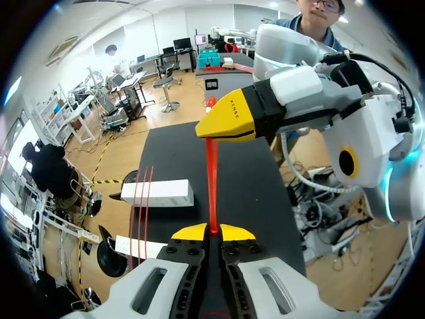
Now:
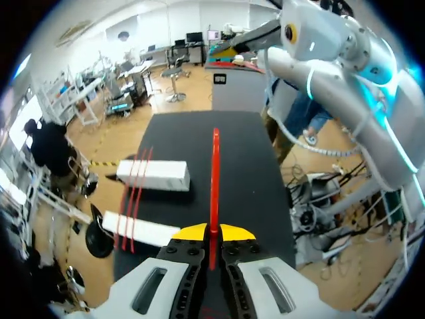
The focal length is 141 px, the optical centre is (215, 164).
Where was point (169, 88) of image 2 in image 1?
[162, 98]
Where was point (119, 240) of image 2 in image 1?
[133, 261]
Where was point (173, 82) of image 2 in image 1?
[166, 92]
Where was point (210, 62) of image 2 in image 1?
[200, 68]
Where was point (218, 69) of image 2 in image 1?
[208, 75]
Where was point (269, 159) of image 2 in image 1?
[269, 163]
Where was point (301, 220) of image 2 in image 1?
[307, 217]
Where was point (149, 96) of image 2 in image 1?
[143, 108]
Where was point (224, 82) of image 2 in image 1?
[216, 87]
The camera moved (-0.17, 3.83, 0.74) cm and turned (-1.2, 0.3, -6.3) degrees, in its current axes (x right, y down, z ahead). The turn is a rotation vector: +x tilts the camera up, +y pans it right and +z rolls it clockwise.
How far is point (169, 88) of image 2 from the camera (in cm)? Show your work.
In image 1: (162, 98)
Lens distortion: too large to triangulate
Depth by eye ~ 269.9 cm
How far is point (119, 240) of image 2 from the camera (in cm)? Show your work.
In image 1: (133, 261)
Lens distortion: too large to triangulate
Depth by eye ~ 38.6 cm
